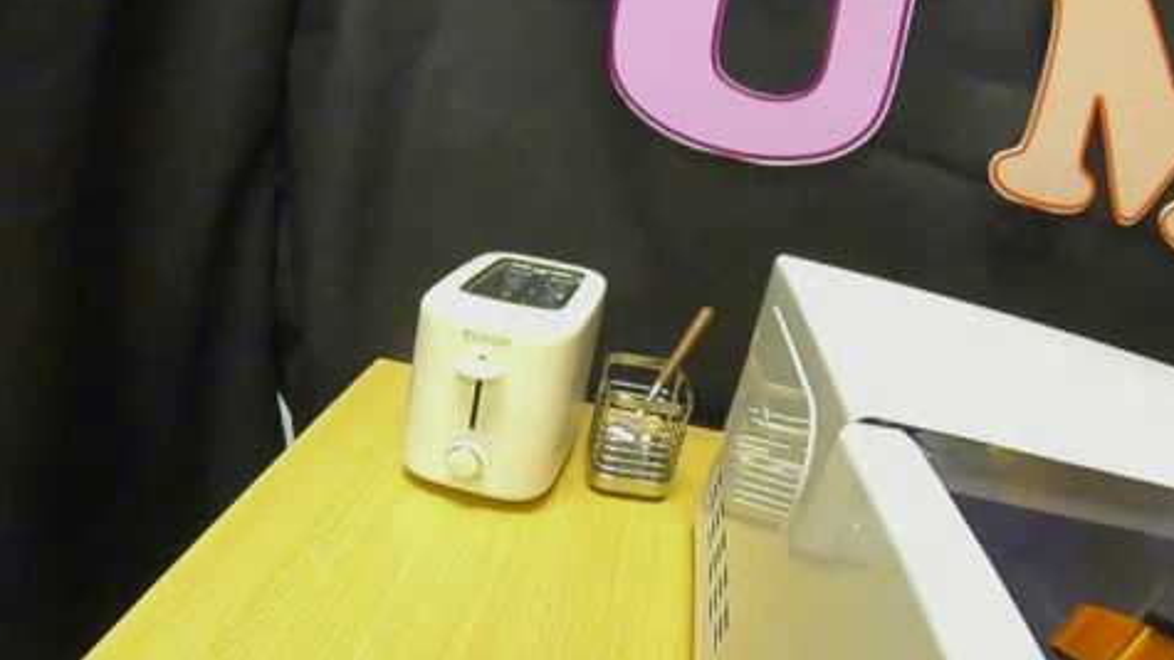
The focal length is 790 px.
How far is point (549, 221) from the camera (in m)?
0.739
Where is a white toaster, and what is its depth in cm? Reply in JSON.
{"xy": [505, 334], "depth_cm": 52.4}
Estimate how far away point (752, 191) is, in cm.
67.9
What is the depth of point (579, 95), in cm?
68.3
